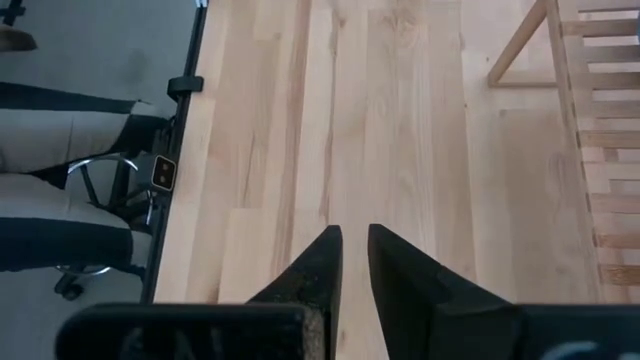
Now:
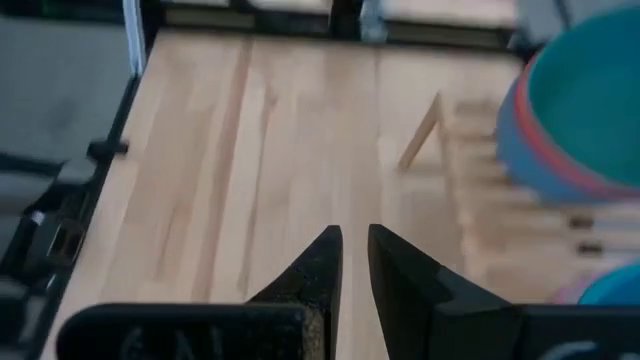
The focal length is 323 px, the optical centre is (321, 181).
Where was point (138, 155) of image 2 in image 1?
[213, 90]
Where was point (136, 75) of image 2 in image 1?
[201, 4]
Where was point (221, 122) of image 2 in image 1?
[289, 49]
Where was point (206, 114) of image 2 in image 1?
[273, 42]
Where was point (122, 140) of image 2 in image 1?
[197, 75]
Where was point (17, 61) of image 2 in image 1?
[90, 16]
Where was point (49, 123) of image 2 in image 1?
[125, 74]
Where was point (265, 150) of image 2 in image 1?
[337, 75]
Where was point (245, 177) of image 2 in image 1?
[318, 105]
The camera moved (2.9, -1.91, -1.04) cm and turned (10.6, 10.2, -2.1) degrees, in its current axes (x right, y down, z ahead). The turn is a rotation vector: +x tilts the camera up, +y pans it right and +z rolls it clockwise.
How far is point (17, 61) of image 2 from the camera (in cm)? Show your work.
In image 1: (90, 16)
Lens distortion: small
With the camera's turn undone = (90, 16) rotated by (-10.6, -10.2, 2.1) degrees = (21, 57)
Shift in x = 21 - 17 = 4 px, too small to triangulate
Depth ≈ 162.3 cm
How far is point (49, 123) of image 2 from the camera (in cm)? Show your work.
In image 1: (125, 74)
Lens distortion: small
With the camera's turn undone = (125, 74) rotated by (-10.6, -10.2, 2.1) degrees = (52, 119)
Shift in y = 119 - 123 = -4 px, too small to triangulate
Depth ≈ 147.6 cm
